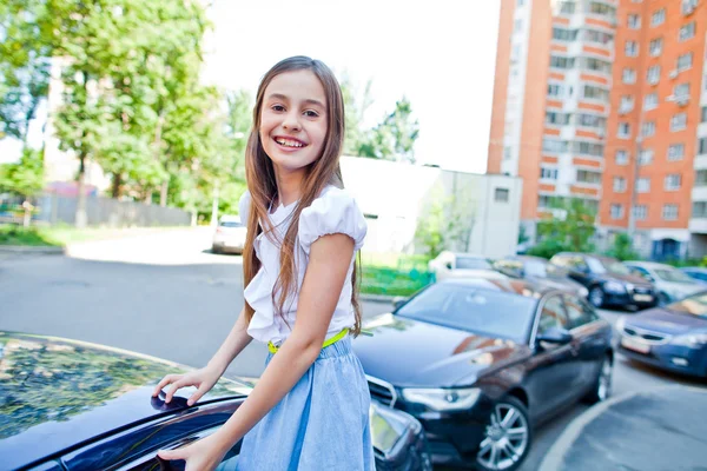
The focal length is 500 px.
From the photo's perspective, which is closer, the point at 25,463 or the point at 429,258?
the point at 25,463

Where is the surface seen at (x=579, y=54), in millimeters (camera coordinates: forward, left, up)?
(51031, -22850, 18316)

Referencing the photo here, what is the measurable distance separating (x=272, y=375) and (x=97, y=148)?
24002 millimetres

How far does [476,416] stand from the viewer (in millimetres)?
3896

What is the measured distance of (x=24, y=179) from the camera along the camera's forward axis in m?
17.1

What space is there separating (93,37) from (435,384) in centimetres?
2219

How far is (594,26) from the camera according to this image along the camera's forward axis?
5134 cm

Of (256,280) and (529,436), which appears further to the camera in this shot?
(529,436)

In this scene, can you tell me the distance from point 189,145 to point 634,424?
30.5m

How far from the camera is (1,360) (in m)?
1.62

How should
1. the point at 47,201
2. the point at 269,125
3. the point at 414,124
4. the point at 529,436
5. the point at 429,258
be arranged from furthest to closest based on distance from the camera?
the point at 414,124 → the point at 47,201 → the point at 429,258 → the point at 529,436 → the point at 269,125

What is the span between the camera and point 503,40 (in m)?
52.2

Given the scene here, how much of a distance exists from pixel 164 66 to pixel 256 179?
24.8 meters

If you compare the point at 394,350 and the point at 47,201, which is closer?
the point at 394,350

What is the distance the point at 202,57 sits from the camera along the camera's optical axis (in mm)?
25812

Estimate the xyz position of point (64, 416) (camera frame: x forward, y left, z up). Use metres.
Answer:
(1.30, 0.74, -0.47)

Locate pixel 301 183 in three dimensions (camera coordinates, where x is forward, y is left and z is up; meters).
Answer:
(1.37, 0.14, 0.14)

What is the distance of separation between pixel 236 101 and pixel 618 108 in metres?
39.0

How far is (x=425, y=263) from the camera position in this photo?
16.3 m

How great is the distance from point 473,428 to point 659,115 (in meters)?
55.5

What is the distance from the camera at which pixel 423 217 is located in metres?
18.0

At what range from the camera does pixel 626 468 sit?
12.1 feet

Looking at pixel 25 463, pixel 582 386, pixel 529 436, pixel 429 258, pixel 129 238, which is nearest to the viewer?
pixel 25 463
